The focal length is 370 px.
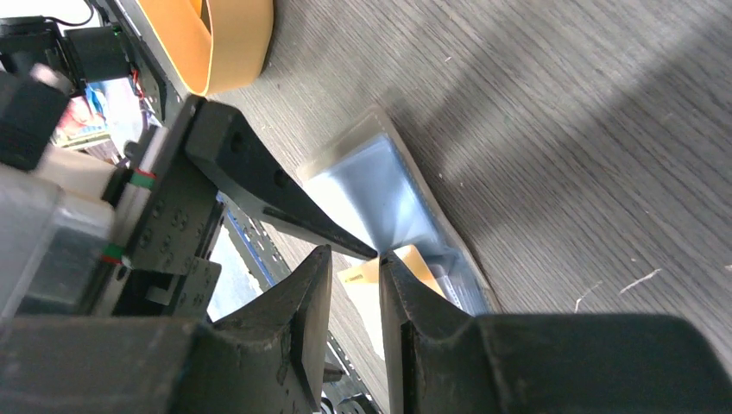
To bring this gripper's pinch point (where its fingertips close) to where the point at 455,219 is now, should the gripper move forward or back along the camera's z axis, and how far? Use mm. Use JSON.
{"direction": "forward", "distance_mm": 28}

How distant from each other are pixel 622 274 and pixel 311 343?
10.9cm

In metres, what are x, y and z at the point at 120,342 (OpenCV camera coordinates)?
(-0.022, 0.012, 0.033)

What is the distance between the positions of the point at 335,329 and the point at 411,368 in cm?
28.9

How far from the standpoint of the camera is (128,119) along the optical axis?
65.6 centimetres

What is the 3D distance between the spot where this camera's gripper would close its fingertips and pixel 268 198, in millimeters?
42

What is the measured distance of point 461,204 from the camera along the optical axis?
0.562 feet

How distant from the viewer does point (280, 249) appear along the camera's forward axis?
36.6cm

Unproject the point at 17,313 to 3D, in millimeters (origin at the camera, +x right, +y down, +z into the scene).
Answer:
(-58, 17, 63)

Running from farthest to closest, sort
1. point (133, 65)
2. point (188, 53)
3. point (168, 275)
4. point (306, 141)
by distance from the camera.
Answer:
point (133, 65)
point (188, 53)
point (306, 141)
point (168, 275)

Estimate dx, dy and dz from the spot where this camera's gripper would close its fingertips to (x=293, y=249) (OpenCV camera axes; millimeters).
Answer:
(-60, 17, 194)

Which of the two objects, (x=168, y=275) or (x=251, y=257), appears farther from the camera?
(x=251, y=257)

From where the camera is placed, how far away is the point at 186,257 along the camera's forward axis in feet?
0.488

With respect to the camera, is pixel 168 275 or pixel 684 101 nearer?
pixel 684 101

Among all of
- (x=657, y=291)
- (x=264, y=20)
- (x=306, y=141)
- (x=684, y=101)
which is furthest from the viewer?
(x=306, y=141)

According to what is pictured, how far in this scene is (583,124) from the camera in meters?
0.120

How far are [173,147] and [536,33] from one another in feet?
0.400

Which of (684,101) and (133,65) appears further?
(133,65)

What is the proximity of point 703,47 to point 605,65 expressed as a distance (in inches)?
0.84

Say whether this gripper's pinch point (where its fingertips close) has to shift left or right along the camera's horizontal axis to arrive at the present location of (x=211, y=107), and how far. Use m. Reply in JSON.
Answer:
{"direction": "left", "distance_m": 0.047}

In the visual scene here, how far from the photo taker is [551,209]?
13.9 cm

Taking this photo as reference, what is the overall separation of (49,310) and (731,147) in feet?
0.523

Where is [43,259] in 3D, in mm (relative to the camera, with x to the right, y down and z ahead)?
(-56, 8, 65)

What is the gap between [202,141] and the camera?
0.396ft

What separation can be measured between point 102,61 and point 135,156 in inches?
17.62

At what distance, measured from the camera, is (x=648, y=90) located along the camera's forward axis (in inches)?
4.08

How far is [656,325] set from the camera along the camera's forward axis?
3.5 cm
